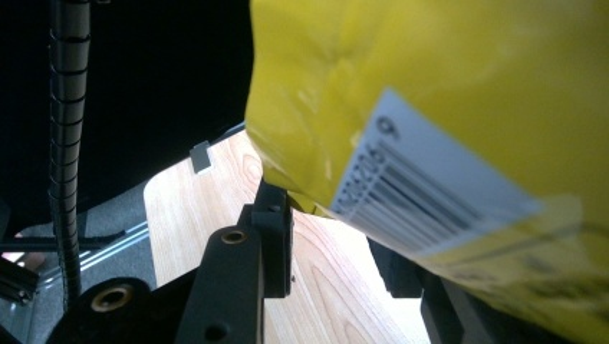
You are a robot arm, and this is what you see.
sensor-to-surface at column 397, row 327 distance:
0.21 metres.
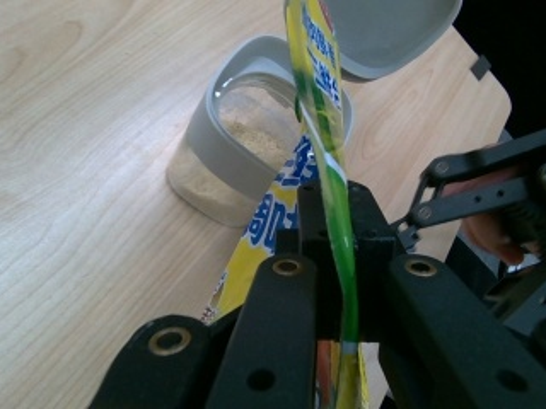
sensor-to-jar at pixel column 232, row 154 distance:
0.18 metres.
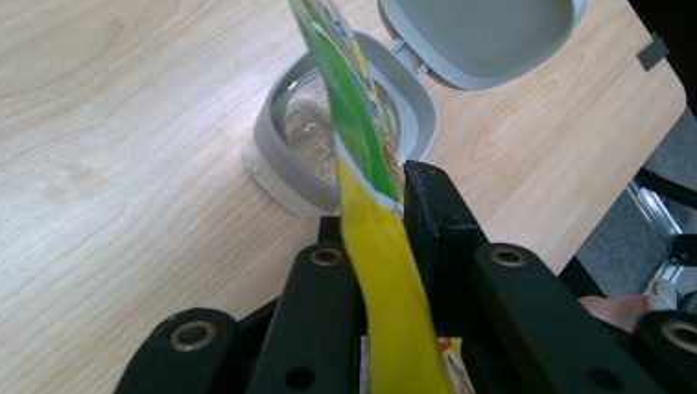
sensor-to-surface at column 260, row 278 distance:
0.26 metres.
